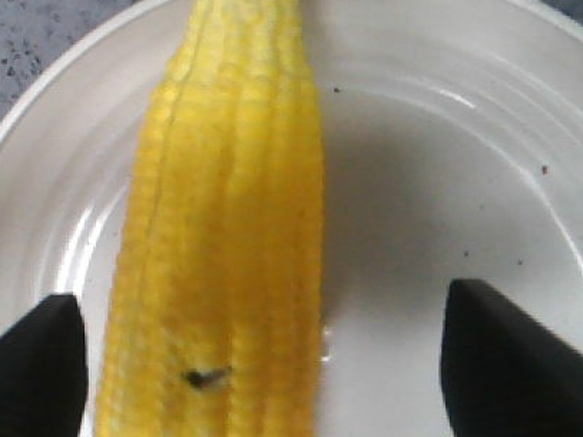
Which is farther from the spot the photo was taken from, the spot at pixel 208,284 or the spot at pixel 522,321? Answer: the spot at pixel 208,284
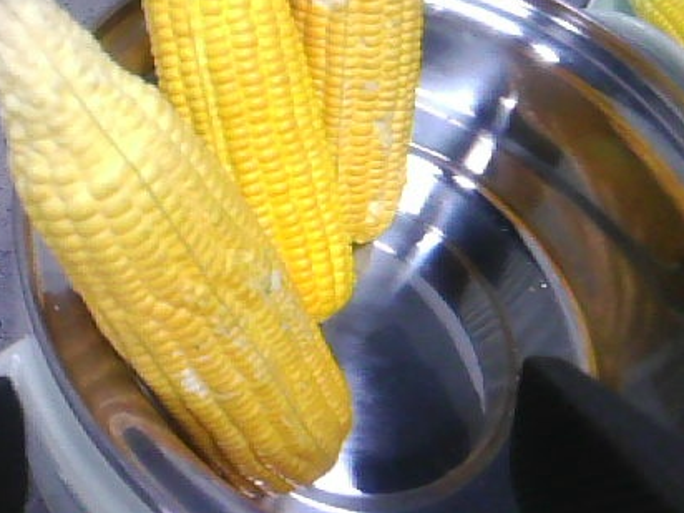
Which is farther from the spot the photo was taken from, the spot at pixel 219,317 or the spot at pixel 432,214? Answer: the spot at pixel 432,214
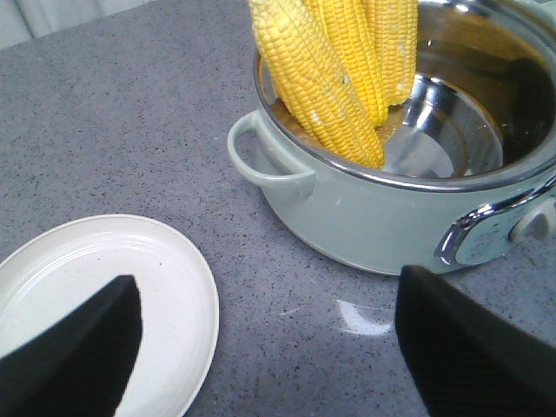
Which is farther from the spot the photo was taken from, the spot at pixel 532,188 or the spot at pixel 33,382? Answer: the spot at pixel 532,188
